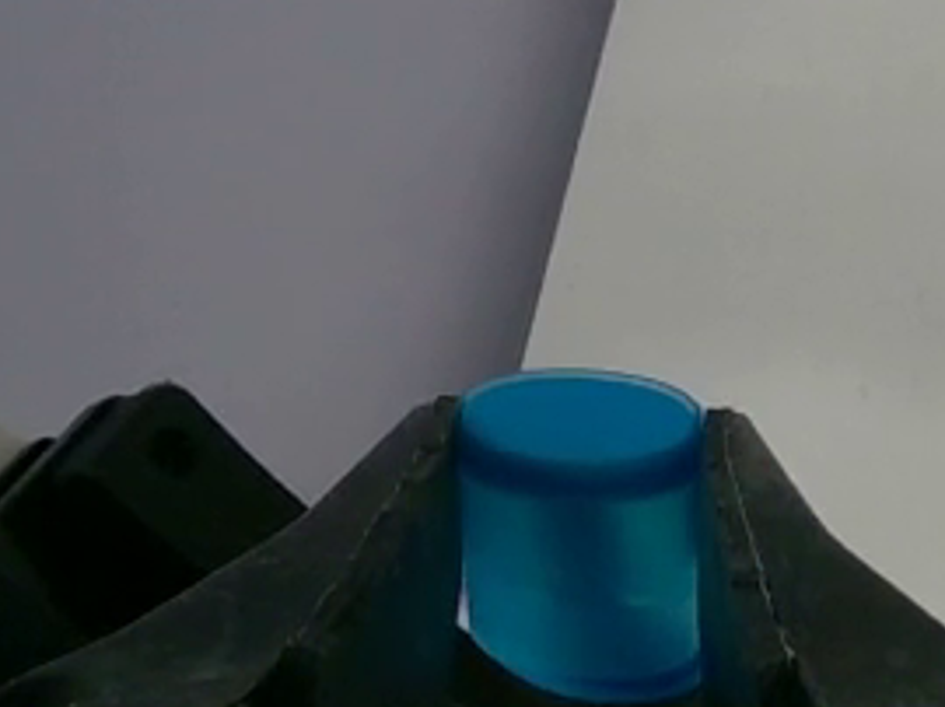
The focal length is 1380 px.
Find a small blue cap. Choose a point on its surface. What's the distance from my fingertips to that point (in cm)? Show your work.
Where the fingertips would meet: pixel (578, 450), depth ≈ 14.9 cm
Small blue cap: pixel (582, 460), depth ≈ 13.4 cm
Forward = object depth − fingertip depth = 13.4 − 14.9 = -1.5 cm
Right of the fingertips ≈ 0.1 cm
Down from the fingertips ≈ -0.1 cm
Straight-line distance = √(forward² + right² + down²) = √((-1.5)² + 0.1² + (-0.1)²) = 1.5 cm
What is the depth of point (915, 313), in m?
0.604
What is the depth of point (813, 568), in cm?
9.9
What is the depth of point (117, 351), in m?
0.715
